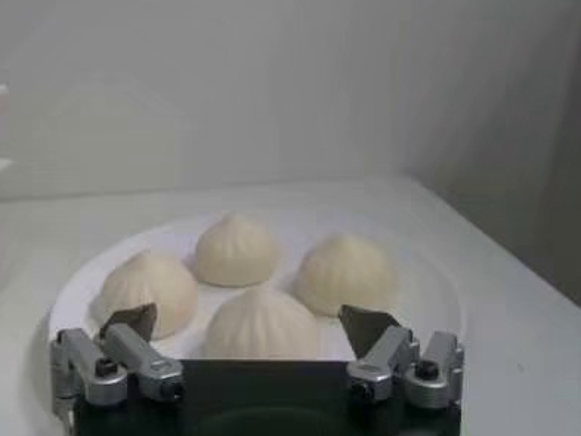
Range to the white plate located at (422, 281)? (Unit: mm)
about 446 mm
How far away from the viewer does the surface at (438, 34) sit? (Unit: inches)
about 28.4 in
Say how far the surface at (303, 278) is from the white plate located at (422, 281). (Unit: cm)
about 11.1 cm
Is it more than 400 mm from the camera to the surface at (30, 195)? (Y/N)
Y
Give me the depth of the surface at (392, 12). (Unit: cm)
about 69.2 cm
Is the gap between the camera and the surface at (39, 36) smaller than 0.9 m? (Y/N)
Y
